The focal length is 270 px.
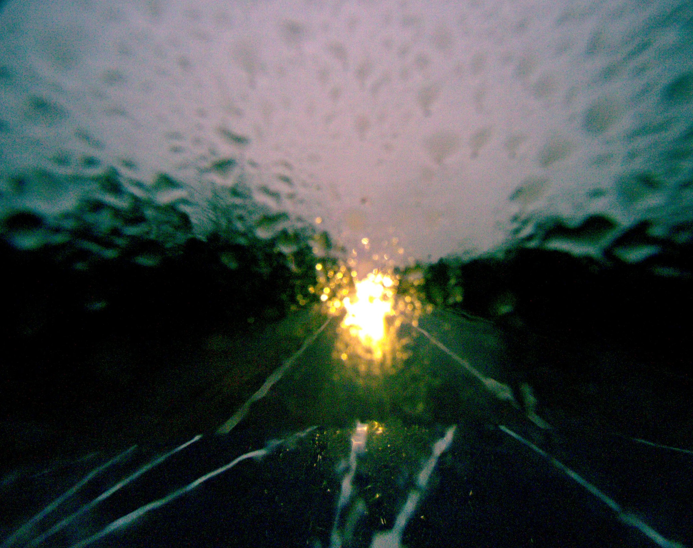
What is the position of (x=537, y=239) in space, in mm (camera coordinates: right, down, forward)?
(9861, -1709, 13557)

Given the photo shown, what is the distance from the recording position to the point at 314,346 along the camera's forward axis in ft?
25.2

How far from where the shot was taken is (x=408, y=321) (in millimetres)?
11618

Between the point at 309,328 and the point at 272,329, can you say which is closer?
the point at 309,328

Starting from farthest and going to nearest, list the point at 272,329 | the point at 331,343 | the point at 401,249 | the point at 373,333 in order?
1. the point at 272,329
2. the point at 373,333
3. the point at 331,343
4. the point at 401,249

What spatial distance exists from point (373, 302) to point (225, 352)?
18158mm

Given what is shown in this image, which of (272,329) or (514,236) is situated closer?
(272,329)

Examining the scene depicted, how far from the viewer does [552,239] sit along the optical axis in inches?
502

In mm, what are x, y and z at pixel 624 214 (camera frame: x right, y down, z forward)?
(8914, -1859, 8326)

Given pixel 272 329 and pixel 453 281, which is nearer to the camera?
pixel 272 329

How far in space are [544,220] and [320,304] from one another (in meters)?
19.6

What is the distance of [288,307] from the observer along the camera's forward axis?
22.3 meters

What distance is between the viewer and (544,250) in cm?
1322

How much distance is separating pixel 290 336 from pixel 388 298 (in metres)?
20.8

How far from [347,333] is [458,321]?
5.60m

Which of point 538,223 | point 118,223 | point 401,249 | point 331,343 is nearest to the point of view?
point 401,249

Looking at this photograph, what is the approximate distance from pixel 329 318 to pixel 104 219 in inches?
1113

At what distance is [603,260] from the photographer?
1305cm

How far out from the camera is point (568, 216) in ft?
38.5

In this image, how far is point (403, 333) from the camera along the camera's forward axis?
8.91 m

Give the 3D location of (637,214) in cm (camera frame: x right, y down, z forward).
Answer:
(1001, -202, 888)

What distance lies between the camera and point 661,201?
25.8ft

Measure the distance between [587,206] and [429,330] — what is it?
32.8 ft
